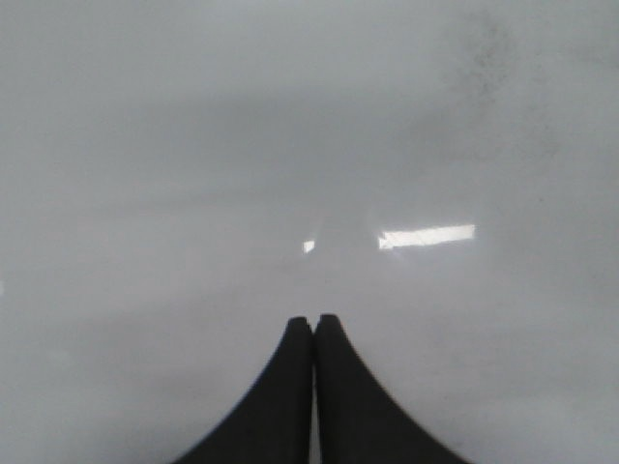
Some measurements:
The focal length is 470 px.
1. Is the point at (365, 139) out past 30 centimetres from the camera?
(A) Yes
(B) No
(B) No
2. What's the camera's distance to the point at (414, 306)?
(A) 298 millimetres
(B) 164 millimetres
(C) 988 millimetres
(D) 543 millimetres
(B) 164 millimetres
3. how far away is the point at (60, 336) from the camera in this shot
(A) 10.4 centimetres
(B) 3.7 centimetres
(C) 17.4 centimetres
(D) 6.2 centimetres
(C) 17.4 centimetres
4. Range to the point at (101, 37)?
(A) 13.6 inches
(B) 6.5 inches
(B) 6.5 inches
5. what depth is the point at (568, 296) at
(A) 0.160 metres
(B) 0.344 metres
(A) 0.160 metres
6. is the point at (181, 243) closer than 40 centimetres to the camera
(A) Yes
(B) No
(A) Yes
